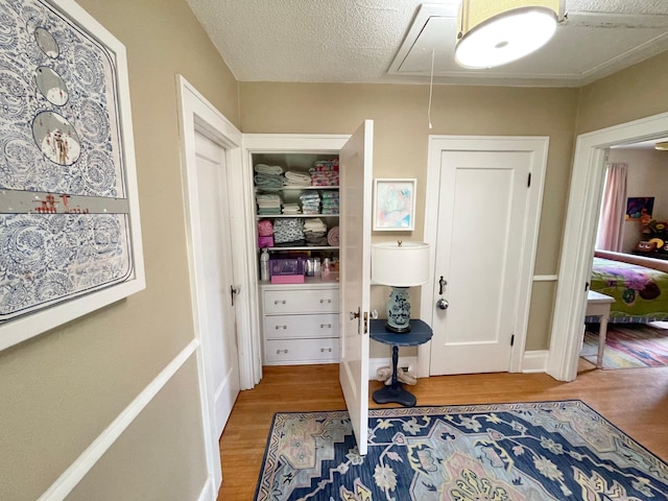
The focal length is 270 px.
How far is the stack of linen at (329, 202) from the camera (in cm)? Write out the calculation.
Edges: (329, 190), (329, 214)
Actual span ≈ 22.2 cm
Span in pixels = 214 - 190 = 24 px
Distance = focal length · actual span / span in pixels = 270 · 22.2 / 24 = 249.8 cm
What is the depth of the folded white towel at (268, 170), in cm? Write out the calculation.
Edges: (254, 167), (283, 171)
Actual span ≈ 25.5 cm
Span in pixels = √((283 - 254)² + (171 - 167)²) = 29 px
Distance = focal length · actual span / span in pixels = 270 · 25.5 / 29 = 237.4 cm
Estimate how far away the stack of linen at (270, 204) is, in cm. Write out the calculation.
Edges: (256, 202), (282, 202)
Actual span ≈ 22.7 cm
Span in pixels = 282 - 256 = 26 px
Distance = focal length · actual span / span in pixels = 270 · 22.7 / 26 = 235.7 cm
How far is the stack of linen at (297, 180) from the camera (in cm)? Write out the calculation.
Edges: (283, 179), (311, 179)
Actual span ≈ 24.5 cm
Span in pixels = 311 - 283 = 28 px
Distance = focal length · actual span / span in pixels = 270 · 24.5 / 28 = 236.2 cm
